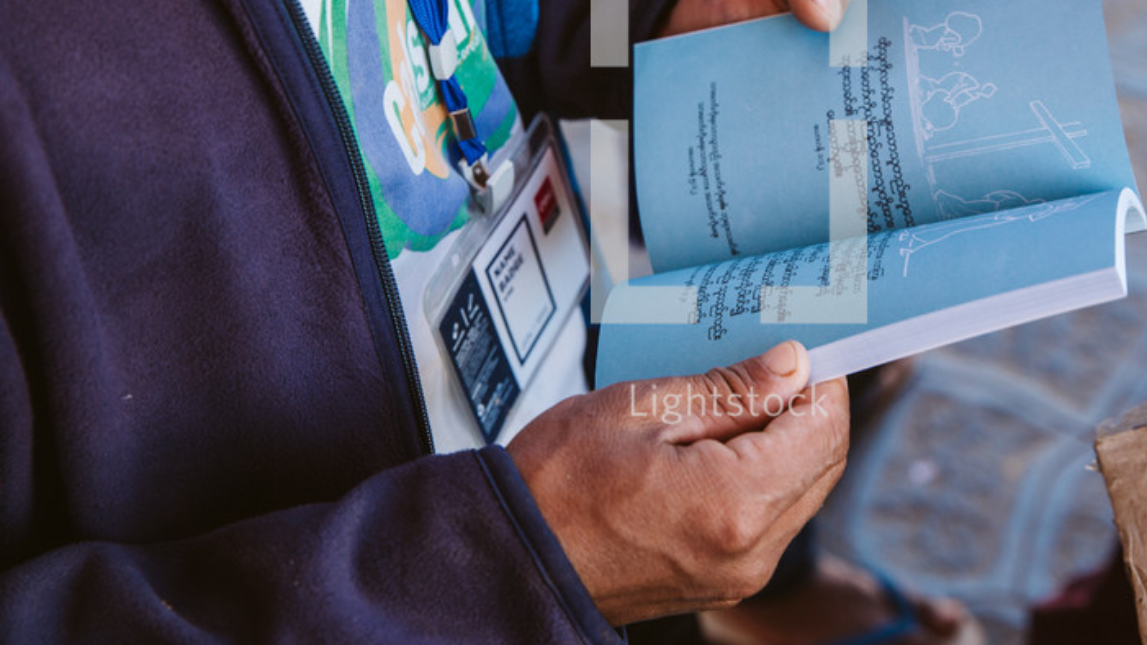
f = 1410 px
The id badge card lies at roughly 21.6 inches from the camera.
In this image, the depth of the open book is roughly 19.2 inches.
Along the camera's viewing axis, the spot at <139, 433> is 16.0 inches out.
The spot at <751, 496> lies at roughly 16.8 inches from the camera.
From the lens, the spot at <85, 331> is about 15.0 inches away.
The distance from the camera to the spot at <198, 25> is 15.9 inches.
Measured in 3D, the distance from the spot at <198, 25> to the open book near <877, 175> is 8.8 inches.
